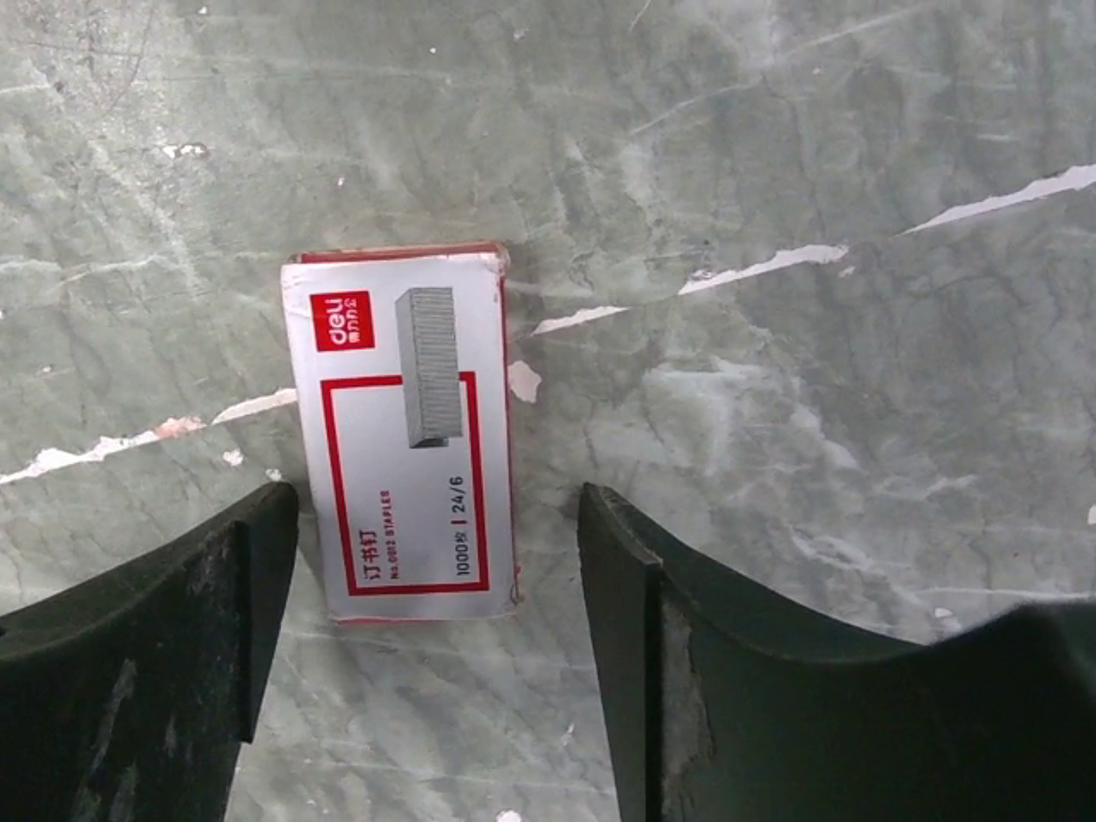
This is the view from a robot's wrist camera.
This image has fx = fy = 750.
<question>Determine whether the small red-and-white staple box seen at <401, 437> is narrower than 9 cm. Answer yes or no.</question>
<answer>yes</answer>
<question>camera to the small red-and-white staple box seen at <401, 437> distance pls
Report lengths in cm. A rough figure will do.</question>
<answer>~13 cm</answer>
